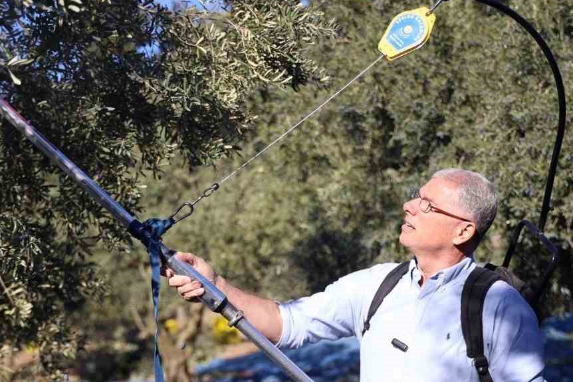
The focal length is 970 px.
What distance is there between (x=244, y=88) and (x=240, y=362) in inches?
806

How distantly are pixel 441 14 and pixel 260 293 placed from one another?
35.5 ft

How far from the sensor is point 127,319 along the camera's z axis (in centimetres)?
2473

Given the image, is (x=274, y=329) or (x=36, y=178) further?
(x=36, y=178)

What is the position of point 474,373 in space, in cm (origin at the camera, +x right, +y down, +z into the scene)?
(75, 73, 384)

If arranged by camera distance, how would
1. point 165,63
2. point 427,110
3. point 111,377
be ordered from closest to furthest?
point 165,63, point 427,110, point 111,377

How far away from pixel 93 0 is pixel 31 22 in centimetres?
33

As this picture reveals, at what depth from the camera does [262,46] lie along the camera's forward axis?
5531mm

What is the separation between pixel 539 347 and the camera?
12.6 ft

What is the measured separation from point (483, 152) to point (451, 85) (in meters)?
1.55

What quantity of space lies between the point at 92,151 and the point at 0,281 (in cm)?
87

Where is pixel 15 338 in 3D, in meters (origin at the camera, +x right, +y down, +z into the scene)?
(-1.83, 0.99, 6.46)

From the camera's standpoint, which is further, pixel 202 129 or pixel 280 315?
pixel 202 129

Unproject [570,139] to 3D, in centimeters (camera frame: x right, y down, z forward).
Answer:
(268, -48, 926)

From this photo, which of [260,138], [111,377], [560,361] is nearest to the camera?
[260,138]

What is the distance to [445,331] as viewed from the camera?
3.89 meters

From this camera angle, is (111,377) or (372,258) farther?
(111,377)

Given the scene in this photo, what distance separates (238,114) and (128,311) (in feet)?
58.8

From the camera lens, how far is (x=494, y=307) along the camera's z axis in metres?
3.85

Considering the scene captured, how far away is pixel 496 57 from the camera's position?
10273 millimetres

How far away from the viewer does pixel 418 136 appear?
10.9 meters

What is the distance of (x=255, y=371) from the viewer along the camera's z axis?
76.5 ft

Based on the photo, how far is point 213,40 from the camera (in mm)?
5409
